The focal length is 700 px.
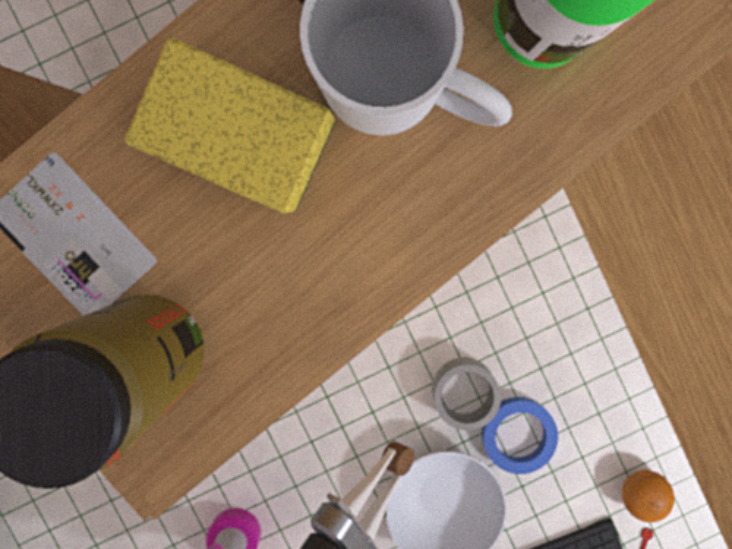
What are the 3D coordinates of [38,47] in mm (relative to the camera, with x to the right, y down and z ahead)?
(-464, -323, 1007)

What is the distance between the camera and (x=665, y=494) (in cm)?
99.6

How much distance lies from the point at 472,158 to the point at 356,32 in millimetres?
98

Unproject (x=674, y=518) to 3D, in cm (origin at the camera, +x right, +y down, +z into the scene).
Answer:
(47.5, 37.6, 106.7)

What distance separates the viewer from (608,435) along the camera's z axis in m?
1.054

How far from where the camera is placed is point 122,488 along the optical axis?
1.414ft

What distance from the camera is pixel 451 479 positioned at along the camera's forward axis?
1.062 meters

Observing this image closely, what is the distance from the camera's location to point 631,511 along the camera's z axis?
1015 millimetres

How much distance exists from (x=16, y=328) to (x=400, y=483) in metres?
0.724

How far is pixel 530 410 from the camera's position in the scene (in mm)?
1028

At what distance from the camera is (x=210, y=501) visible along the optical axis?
3.532 ft

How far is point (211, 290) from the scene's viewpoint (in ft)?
1.369

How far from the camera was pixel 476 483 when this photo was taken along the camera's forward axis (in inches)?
41.58

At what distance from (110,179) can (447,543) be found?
32.83 inches

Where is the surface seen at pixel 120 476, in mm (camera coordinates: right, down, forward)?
(-146, 120, 430)

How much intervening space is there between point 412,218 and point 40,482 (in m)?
0.229
